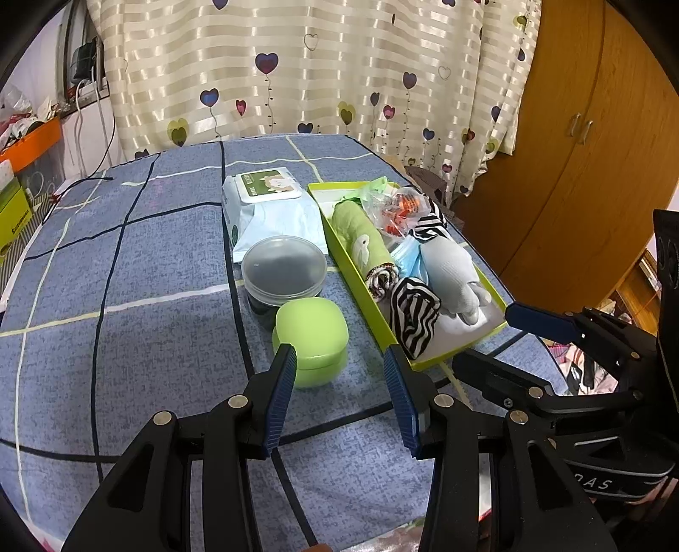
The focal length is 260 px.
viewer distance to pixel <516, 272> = 35.4 inches.
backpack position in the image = Not in view.
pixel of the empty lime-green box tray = No empty lime-green box tray in view.
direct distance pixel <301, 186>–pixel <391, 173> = 7.4 inches.
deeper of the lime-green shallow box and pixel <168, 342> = The lime-green shallow box.
